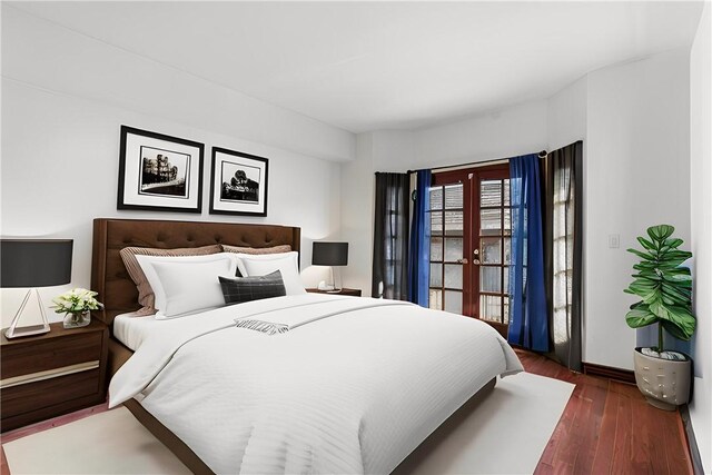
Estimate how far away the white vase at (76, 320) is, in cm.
251.4
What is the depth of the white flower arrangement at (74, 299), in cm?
248.2
